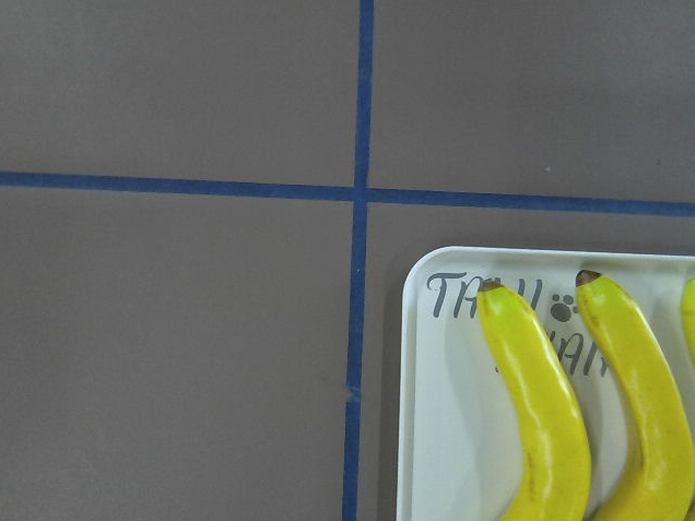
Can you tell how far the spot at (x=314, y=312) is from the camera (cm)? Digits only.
34.5
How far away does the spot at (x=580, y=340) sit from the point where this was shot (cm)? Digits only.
34.7
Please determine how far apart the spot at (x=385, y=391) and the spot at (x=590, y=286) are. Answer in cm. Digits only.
15.0
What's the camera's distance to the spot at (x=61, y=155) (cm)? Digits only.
34.6
